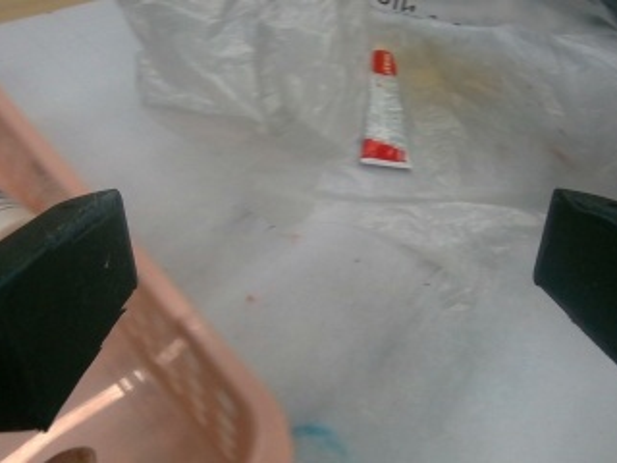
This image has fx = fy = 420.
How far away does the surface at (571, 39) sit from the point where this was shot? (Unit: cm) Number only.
39.8
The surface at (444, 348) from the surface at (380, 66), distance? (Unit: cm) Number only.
22.0
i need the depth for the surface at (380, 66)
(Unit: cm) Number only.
32.0
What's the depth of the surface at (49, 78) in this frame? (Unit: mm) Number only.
288
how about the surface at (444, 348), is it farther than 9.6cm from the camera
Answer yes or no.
yes
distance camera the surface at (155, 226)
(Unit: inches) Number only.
8.7
